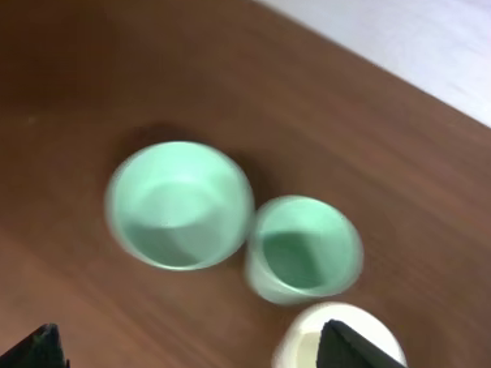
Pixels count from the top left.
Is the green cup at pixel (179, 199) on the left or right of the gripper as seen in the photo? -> left
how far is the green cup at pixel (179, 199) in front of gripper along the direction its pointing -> 11.8 inches
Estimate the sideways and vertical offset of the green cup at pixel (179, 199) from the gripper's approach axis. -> 0.7 inches to the left, 4.5 inches down
